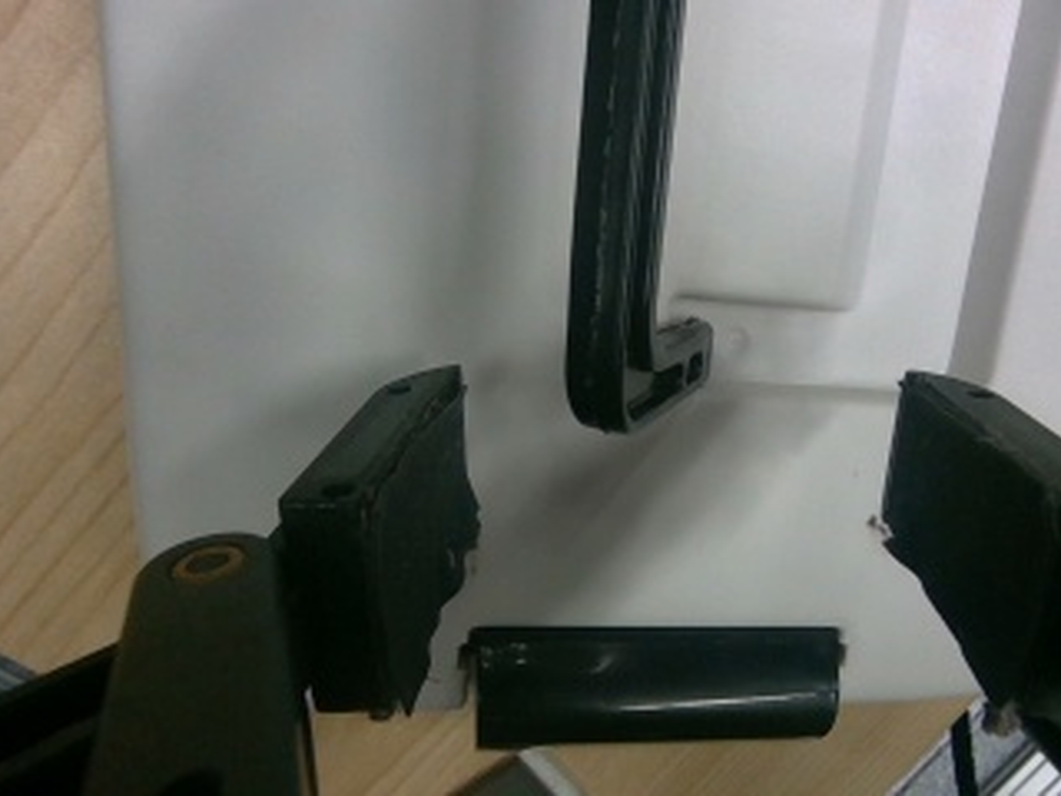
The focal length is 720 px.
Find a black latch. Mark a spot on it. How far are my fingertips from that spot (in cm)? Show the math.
Where the fingertips would meet: at (675, 446), depth ≈ 11.4 cm
Black latch: at (658, 684), depth ≈ 13.1 cm
Forward = object depth − fingertip depth = 13.1 − 11.4 = 1.7 cm
Right of the fingertips ≈ -0.1 cm
Down from the fingertips ≈ 4.5 cm
Distance = √(forward² + right² + down²) = √(1.7² + (-0.1)² + 4.5²) = 4.8 cm
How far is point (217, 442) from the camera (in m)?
0.115
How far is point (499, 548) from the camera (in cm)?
12.6
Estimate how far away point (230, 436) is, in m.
0.115
